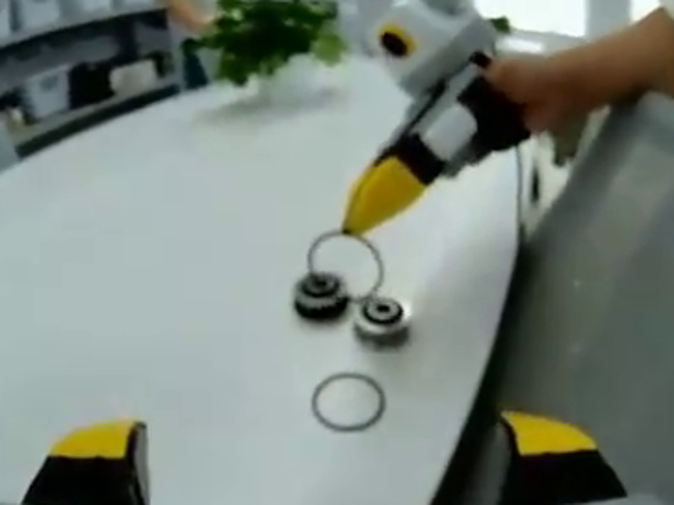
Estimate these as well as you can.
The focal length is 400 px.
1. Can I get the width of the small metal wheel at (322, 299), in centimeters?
roughly 4 centimeters
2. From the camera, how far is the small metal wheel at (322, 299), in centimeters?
roughly 29 centimeters
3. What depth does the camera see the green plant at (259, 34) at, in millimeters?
roughly 803 millimeters
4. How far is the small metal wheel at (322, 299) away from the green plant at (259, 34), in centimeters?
roughly 74 centimeters
